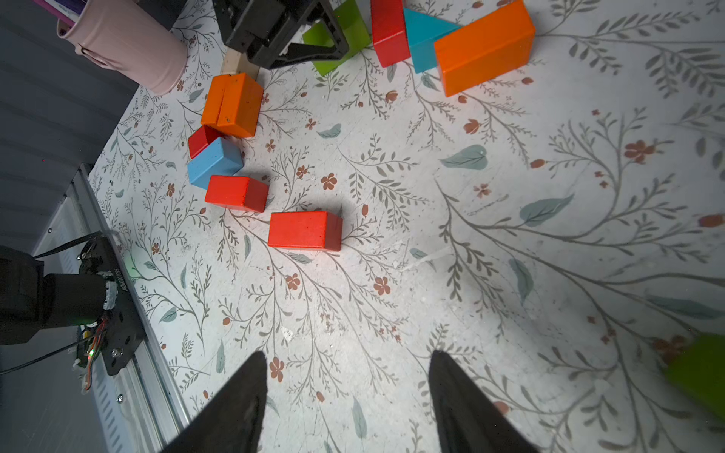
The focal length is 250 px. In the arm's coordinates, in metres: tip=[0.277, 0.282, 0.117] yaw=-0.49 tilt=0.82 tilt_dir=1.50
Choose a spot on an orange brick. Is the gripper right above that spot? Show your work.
Orange brick: at (487, 49)
Going straight down, the gripper lands at: (409, 332)
Gap right in the image ~ 0.070 m
Gap up in the image ~ 0.179 m
Image right, in the arm's axes = (cos(yaw), sin(yaw)) = (cos(-0.49), sin(-0.49)) = (0.882, -0.471)
Image up, in the arm's axes = (-sin(yaw), cos(yaw)) = (0.471, 0.882)
Move = gap right * image right + gap up * image up = 0.070 * (0.882, -0.471) + 0.179 * (0.471, 0.882) = (0.146, 0.125) m
New position = tip + move = (0.277, 0.282) + (0.146, 0.125) = (0.423, 0.407) m
Distance to move = sqrt(0.146**2 + 0.125**2) = 0.192 m
Lined up (within 0.02 m)? 0.192 >= 0.02, so no
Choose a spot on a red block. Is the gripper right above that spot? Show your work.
Red block: at (298, 230)
Going straight down, the gripper lands at: (409, 332)
Gap right in the image ~ -0.083 m
Gap up in the image ~ 0.073 m
Image right, in the arm's axes = (cos(yaw), sin(yaw)) = (cos(-0.49), sin(-0.49)) = (0.882, -0.471)
Image up, in the arm's axes = (-sin(yaw), cos(yaw)) = (0.471, 0.882)
Move = gap right * image right + gap up * image up = -0.083 * (0.882, -0.471) + 0.073 * (0.471, 0.882) = (-0.039, 0.103) m
New position = tip + move = (0.277, 0.282) + (-0.039, 0.103) = (0.238, 0.385) m
Distance to move = sqrt((-0.039)**2 + 0.103**2) = 0.110 m
Lined up (within 0.02 m)? 0.110 >= 0.02, so no
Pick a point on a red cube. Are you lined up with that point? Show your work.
Red cube: at (232, 192)
Going straight down, the gripper lands at: (409, 332)
Gap right in the image ~ -0.165 m
Gap up in the image ~ 0.117 m
Image right, in the arm's axes = (cos(yaw), sin(yaw)) = (cos(-0.49), sin(-0.49)) = (0.882, -0.471)
Image up, in the arm's axes = (-sin(yaw), cos(yaw)) = (0.471, 0.882)
Move = gap right * image right + gap up * image up = -0.165 * (0.882, -0.471) + 0.117 * (0.471, 0.882) = (-0.090, 0.181) m
New position = tip + move = (0.277, 0.282) + (-0.090, 0.181) = (0.187, 0.463) m
Distance to move = sqrt((-0.090)**2 + 0.181**2) = 0.202 m
Lined up (within 0.02 m)? 0.202 >= 0.02, so no
